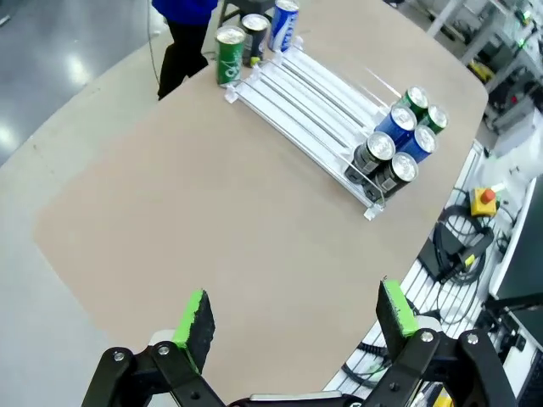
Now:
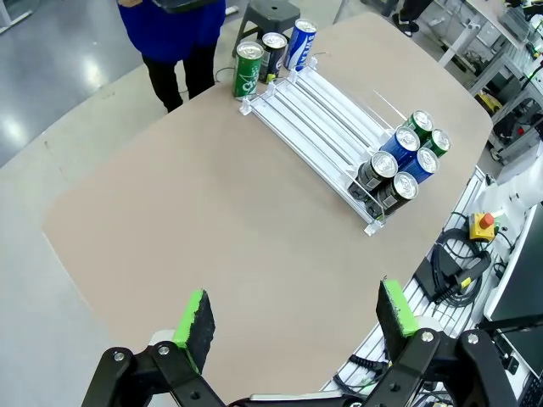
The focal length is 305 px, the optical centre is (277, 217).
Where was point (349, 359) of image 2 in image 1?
[357, 348]
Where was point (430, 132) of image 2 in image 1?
[426, 109]
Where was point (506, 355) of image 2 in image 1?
[513, 332]
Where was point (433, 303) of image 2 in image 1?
[437, 283]
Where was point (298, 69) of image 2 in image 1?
[283, 49]
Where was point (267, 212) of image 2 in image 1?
[261, 203]
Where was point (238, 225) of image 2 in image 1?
[232, 219]
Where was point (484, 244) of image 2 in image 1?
[485, 219]
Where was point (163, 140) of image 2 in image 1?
[147, 136]
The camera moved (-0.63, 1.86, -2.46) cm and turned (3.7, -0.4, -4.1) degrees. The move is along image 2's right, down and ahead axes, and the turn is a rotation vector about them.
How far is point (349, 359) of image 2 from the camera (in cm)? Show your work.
In image 1: (357, 348)
Lens distortion: too large to triangulate
Depth ≈ 64.8 cm
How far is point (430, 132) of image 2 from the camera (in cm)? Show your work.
In image 1: (426, 109)
Lens distortion: too large to triangulate
Depth ≈ 54.4 cm
